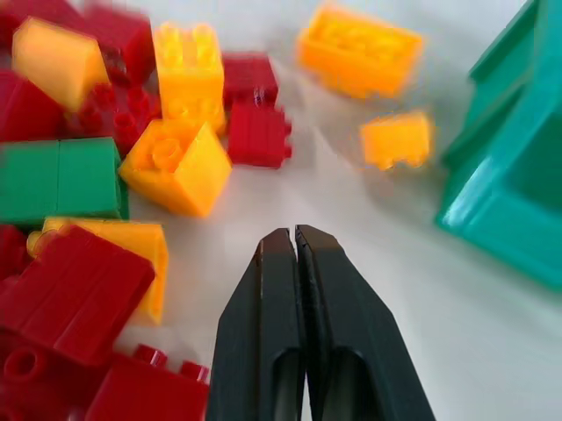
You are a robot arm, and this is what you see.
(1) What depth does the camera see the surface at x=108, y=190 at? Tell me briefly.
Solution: About 12.5cm.
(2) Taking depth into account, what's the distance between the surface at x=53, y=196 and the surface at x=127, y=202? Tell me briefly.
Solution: Just about 2.9cm.
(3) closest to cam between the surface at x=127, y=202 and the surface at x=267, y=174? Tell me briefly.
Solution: Should be the surface at x=127, y=202.
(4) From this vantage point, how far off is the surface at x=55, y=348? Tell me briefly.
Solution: Depth: 9.1cm.
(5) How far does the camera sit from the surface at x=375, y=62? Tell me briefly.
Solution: About 18.4cm.
